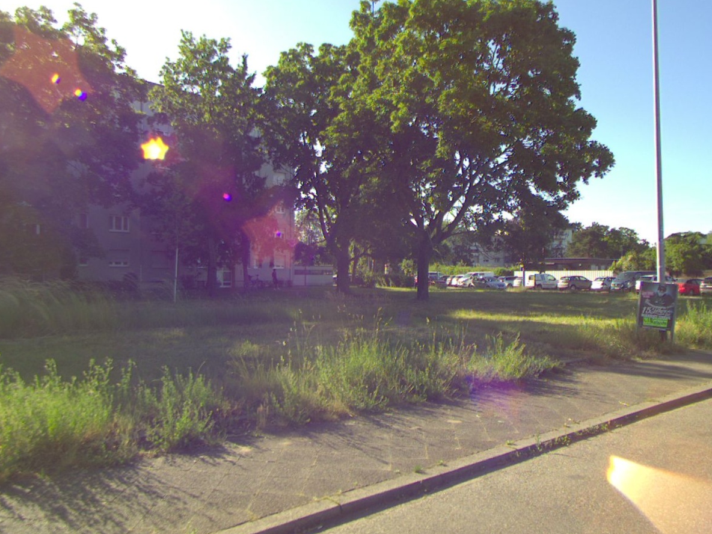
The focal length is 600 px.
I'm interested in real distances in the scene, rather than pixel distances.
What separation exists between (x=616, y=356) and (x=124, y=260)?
4311 cm

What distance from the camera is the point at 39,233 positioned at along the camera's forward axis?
87.2 ft

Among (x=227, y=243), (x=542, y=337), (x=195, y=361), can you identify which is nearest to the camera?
(x=195, y=361)

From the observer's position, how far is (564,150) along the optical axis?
81.3 ft

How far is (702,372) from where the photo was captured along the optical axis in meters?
9.15

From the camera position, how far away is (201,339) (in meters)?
10.6

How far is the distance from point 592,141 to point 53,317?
2090 cm

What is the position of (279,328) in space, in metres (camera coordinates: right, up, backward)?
(-1.70, -1.30, -13.09)

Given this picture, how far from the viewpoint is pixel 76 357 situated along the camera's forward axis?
829cm

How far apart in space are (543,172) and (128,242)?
3450 centimetres

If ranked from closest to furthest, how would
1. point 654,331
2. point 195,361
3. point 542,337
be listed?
1. point 195,361
2. point 654,331
3. point 542,337

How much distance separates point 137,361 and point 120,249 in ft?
135

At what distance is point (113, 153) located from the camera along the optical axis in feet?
95.3

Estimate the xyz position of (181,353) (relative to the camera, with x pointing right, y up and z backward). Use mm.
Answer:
(-2636, -1266, -8942)

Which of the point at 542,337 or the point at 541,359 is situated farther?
the point at 542,337

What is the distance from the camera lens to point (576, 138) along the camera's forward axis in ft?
78.7

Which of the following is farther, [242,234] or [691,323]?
[242,234]

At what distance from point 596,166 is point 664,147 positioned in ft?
45.8

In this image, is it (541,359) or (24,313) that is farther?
(24,313)

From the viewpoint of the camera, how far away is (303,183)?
1465 inches

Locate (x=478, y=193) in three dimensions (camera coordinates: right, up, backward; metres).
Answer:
(4.73, 2.75, -23.28)

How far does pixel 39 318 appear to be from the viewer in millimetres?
11977

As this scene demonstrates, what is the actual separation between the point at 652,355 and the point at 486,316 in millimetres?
7564
